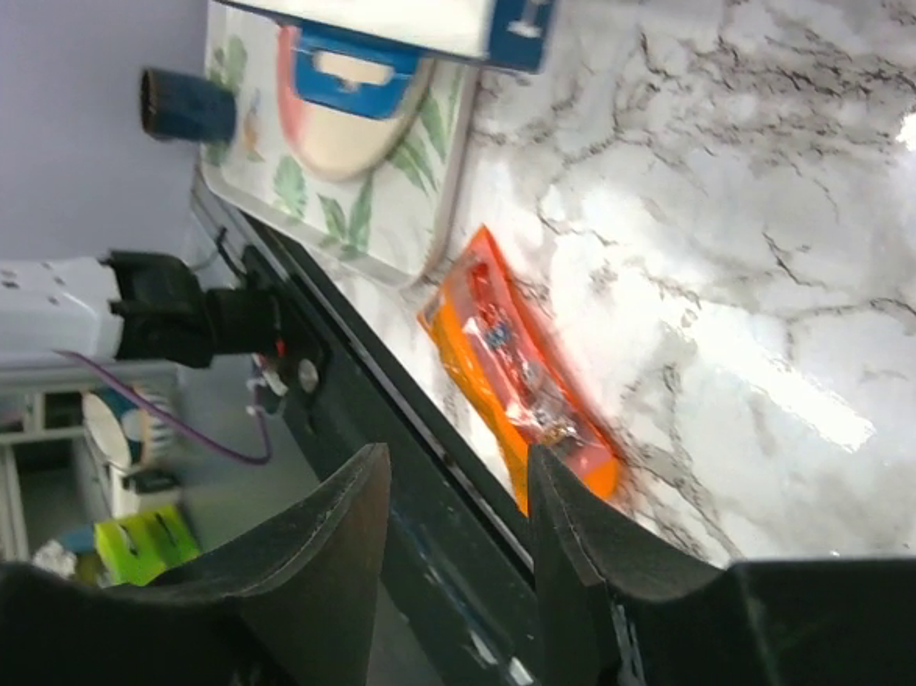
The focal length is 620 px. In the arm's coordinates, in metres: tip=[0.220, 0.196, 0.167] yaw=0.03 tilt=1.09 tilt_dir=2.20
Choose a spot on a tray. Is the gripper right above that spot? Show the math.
Tray: at (381, 222)
Spot straight below the gripper: (744, 408)
Offset right in the image ~ -0.265 m
Offset up in the image ~ 0.118 m
Image right, in the arm's axes = (cos(yaw), sin(yaw)) = (cos(0.03), sin(0.03)) = (1.000, 0.030)
Image up, in the arm's axes = (-sin(yaw), cos(yaw)) = (-0.030, 1.000)
Move = offset right * image right + offset up * image up = -0.265 * (1.000, 0.030) + 0.118 * (-0.030, 1.000) = (-0.269, 0.110) m
Goal = tip + move = (0.220, 0.196) + (-0.269, 0.110) = (-0.049, 0.306) m
Distance to move = sqrt((-0.269)**2 + 0.110**2) = 0.291 m
Lined up (within 0.02 m)? 0.291 >= 0.02, so no
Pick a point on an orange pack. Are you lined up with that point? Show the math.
Orange pack: at (497, 354)
Spot straight below the gripper: (744, 408)
Offset right in the image ~ -0.124 m
Offset up in the image ~ 0.023 m
Image right, in the arm's axes = (cos(yaw), sin(yaw)) = (cos(0.03), sin(0.03)) = (1.000, 0.030)
Image up, in the arm's axes = (-sin(yaw), cos(yaw)) = (-0.030, 1.000)
Move = offset right * image right + offset up * image up = -0.124 * (1.000, 0.030) + 0.023 * (-0.030, 1.000) = (-0.125, 0.019) m
Goal = tip + move = (0.220, 0.196) + (-0.125, 0.019) = (0.095, 0.215) m
Distance to move = sqrt((-0.125)**2 + 0.019**2) = 0.126 m
Lined up (within 0.02 m)? 0.126 >= 0.02, so no
